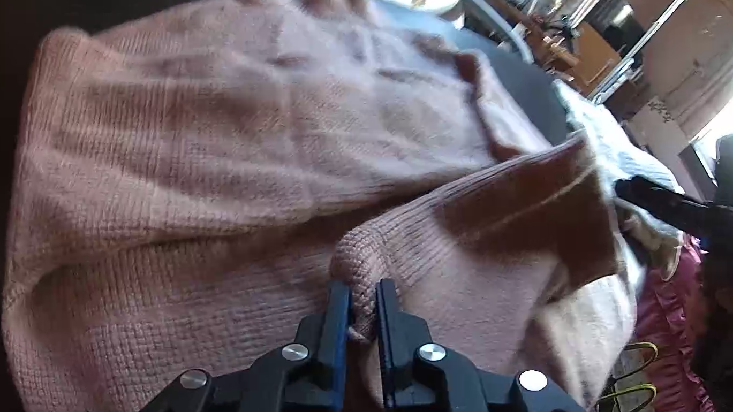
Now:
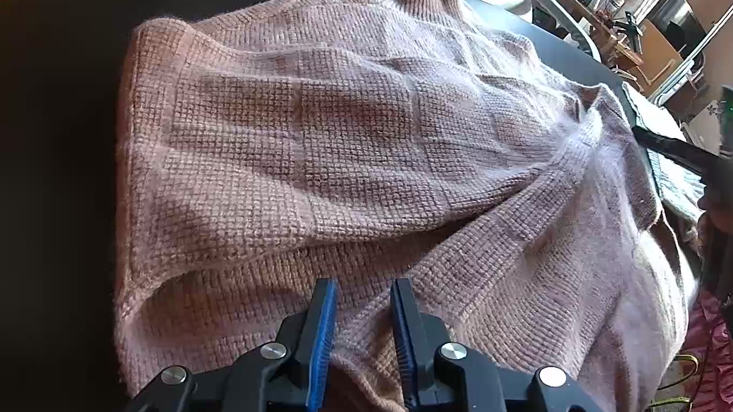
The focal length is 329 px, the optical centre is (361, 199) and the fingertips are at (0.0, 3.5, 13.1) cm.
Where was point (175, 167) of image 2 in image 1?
[55, 168]
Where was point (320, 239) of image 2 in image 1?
[171, 233]
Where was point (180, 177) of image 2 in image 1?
[57, 177]
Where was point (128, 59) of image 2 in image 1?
[32, 70]
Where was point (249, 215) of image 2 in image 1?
[106, 210]
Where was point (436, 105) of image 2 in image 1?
[316, 99]
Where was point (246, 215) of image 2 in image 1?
[104, 210]
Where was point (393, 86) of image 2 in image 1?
[269, 82]
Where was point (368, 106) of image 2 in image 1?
[240, 102]
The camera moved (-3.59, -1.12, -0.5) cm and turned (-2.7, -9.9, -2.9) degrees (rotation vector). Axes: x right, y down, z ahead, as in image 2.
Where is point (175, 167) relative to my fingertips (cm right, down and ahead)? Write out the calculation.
Match in image 1: (55, 168)
Lens distortion: too large to triangulate
Estimated depth ≈ 11.9 cm
Right of the camera ≈ -7.6 cm
Down from the camera ≈ -1.3 cm
From the fingertips = (right, down, depth) − fingertips = (-7.6, -1.3, 11.9) − (0.0, 3.5, 13.1) = (-7.6, -4.8, -1.2) cm
Between the fingers? no
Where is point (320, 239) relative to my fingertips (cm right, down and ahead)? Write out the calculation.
Match in image 1: (171, 233)
Lens distortion: too large to triangulate
Estimated depth ≈ 12.6 cm
Right of the camera = (x − centre x) × depth ÷ focal length = (320 − 361) × 12.6 ÷ 329 = -1.6 cm
Down from the camera = (y − centre y) × depth ÷ focal length = (239 − 199) × 12.6 ÷ 329 = 1.5 cm
From the fingertips = (right, down, depth) − fingertips = (-1.6, 1.5, 12.6) − (0.0, 3.5, 13.1) = (-1.6, -2.0, -0.5) cm
Between the fingers? no
